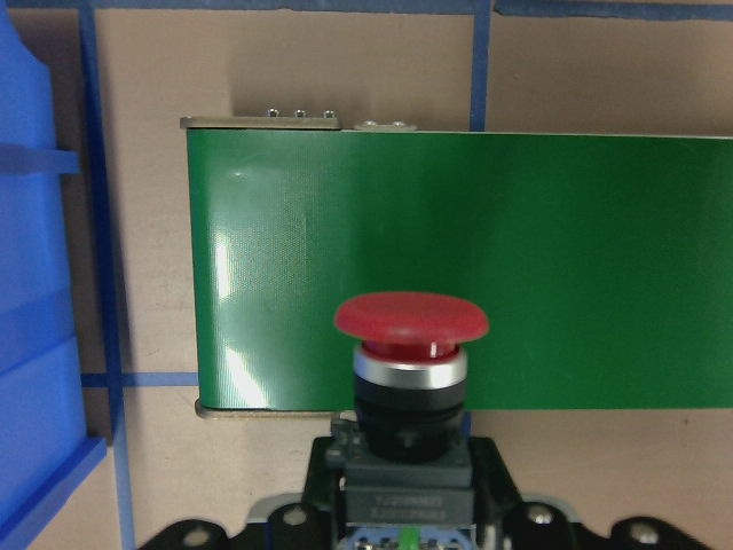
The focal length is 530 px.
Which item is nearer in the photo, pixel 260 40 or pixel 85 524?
pixel 260 40

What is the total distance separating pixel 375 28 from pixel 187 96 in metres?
0.12

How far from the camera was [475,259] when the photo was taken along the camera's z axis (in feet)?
0.93

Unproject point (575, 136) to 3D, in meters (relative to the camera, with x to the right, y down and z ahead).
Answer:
(0.105, -0.072, 0.271)

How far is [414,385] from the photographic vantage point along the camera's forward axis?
133 millimetres

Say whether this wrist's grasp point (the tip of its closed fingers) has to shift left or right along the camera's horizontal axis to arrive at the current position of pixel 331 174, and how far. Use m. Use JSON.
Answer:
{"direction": "left", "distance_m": 0.032}

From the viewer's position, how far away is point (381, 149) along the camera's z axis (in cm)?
27.0

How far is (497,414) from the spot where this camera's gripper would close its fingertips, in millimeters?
229

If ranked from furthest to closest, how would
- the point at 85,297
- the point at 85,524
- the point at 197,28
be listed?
the point at 85,524 → the point at 85,297 → the point at 197,28

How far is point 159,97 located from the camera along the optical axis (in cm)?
32.4

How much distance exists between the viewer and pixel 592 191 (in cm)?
27.8

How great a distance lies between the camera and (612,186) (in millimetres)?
278

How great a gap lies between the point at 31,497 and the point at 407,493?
264mm

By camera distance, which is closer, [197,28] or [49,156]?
[49,156]

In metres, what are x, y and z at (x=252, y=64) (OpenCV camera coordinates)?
(-0.071, -0.129, 0.323)

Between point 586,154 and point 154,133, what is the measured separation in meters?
0.25

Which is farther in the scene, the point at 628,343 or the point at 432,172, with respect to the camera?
the point at 628,343

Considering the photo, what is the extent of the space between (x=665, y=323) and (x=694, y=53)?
0.17 metres

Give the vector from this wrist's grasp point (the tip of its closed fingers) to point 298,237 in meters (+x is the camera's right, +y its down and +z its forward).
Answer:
(-0.050, -0.078, 0.117)

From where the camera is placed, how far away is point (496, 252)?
0.28 m

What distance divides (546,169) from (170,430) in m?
0.29

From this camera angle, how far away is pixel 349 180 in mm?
272

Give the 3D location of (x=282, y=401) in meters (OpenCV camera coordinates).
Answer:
(-0.048, 0.068, 0.292)

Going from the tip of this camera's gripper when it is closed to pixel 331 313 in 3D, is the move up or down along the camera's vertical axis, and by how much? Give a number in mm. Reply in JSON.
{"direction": "up", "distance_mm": 38}

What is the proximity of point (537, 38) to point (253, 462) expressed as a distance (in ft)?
1.10

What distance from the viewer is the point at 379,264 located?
0.924ft

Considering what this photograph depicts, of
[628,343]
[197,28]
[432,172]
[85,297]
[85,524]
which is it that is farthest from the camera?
[85,524]
